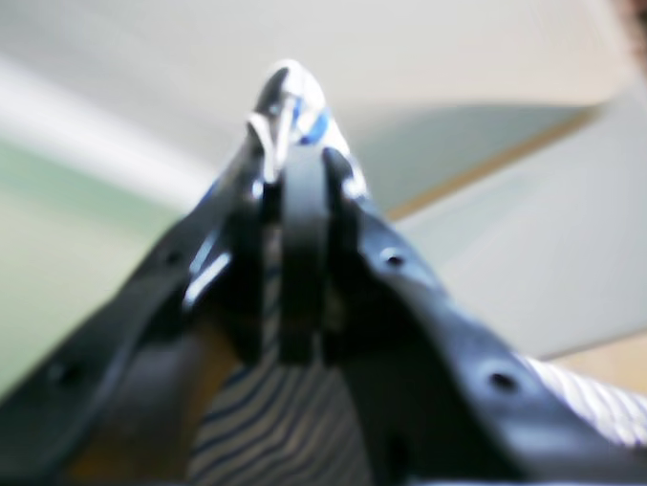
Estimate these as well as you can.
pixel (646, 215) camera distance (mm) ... 669
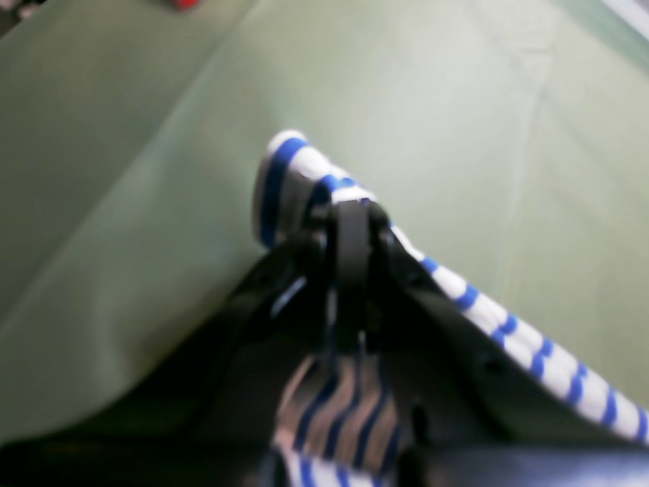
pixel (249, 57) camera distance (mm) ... 260
